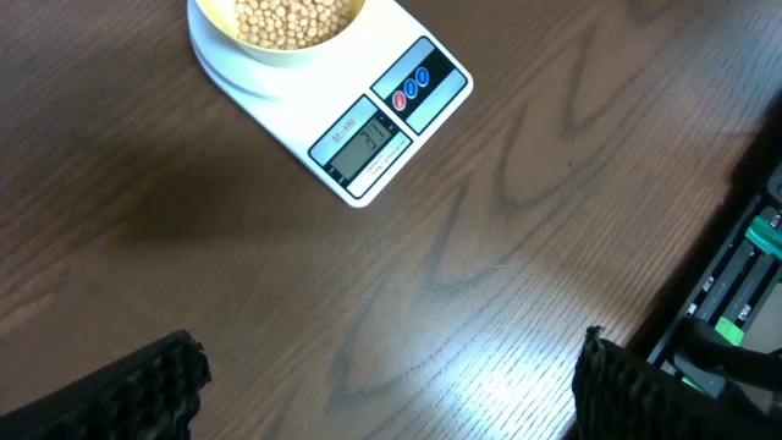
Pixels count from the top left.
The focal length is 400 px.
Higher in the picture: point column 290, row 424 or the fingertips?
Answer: The fingertips are higher in the picture.
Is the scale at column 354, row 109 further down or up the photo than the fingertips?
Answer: The scale at column 354, row 109 is further up in the photo.
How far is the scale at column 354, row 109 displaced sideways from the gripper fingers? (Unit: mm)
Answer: Best guess: 31 mm to the left.
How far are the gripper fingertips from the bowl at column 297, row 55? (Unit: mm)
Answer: 228 mm.
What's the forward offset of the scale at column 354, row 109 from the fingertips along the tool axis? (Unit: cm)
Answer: About 25.1 cm along the axis.
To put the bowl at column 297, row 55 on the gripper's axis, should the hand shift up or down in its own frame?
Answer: You'd move up.
